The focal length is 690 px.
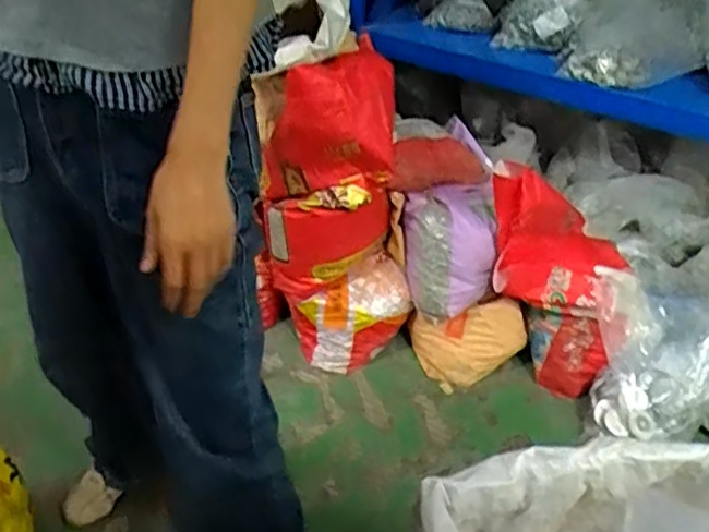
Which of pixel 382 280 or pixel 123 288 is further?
pixel 382 280

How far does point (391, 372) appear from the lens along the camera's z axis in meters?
1.530

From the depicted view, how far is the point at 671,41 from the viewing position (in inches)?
54.53

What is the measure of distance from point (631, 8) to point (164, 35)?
1045mm

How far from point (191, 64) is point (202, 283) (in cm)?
18.2

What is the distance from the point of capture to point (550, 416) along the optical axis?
58.30 inches

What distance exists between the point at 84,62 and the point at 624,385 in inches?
47.83

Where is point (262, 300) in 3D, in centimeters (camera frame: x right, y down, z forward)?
(-20.8, 7.8, 156.2)

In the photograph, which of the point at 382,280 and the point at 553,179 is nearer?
the point at 382,280

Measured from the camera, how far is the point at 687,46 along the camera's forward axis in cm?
138.1

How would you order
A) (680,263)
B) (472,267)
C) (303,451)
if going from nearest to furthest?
(303,451) → (472,267) → (680,263)

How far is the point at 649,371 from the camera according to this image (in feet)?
4.617

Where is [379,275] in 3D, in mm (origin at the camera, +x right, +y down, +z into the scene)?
(54, 20, 1516)

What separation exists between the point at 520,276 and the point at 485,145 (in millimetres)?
446

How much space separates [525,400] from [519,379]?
0.053 m

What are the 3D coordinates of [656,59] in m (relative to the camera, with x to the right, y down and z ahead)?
(0.611, -0.419, 1.401)

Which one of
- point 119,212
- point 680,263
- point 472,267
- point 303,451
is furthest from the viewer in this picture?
point 680,263

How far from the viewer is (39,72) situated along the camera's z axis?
0.623 metres

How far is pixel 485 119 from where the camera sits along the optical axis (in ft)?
5.574

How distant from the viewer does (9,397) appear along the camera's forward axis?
124.6cm

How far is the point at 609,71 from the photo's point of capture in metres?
1.412

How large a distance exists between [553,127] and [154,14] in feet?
4.060

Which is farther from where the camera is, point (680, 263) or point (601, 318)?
point (680, 263)
